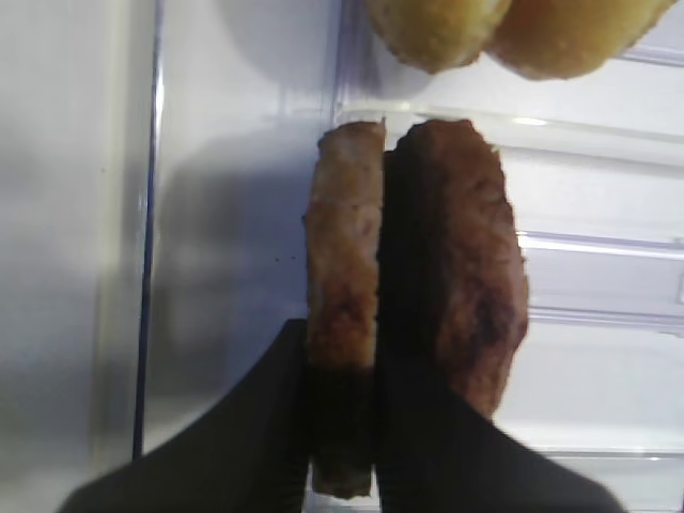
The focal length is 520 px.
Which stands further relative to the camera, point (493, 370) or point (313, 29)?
point (313, 29)

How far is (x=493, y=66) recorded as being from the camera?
18.6cm

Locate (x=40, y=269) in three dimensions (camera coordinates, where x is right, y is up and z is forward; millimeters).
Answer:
(-100, -10, 173)

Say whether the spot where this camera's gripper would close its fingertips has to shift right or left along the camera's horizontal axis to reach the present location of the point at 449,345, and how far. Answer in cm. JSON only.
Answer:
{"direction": "right", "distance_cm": 2.0}

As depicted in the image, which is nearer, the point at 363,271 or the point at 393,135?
the point at 363,271

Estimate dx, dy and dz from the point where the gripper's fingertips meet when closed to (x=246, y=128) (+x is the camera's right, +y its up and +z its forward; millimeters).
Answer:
(-33, 63, 55)

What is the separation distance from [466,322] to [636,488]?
181mm

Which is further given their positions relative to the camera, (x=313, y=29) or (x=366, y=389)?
(x=313, y=29)

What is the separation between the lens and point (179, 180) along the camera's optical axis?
17.7 cm

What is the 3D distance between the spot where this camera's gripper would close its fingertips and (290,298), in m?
0.07

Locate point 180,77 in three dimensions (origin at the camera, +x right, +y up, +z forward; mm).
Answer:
(-54, 54, 172)

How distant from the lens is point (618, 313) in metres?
0.21

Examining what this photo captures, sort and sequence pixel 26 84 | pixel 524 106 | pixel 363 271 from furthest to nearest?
pixel 524 106, pixel 26 84, pixel 363 271

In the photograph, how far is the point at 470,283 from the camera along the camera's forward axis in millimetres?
96

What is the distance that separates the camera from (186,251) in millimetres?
181

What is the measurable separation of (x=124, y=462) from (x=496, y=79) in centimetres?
19.0

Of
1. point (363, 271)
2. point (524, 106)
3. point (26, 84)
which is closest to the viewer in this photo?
point (363, 271)

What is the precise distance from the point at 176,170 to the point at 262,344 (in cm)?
6.8

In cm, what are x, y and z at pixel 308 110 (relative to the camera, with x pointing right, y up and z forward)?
(-1.3, 4.5, 17.9)

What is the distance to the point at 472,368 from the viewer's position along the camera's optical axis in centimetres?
9.8

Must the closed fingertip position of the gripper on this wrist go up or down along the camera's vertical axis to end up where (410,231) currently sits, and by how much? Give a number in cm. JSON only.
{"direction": "up", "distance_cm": 2.7}

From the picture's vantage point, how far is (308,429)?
4.22 inches

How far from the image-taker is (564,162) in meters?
0.19

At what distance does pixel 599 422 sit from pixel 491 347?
0.487 ft

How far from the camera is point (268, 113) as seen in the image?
0.583 feet

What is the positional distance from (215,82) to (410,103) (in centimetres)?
6.7
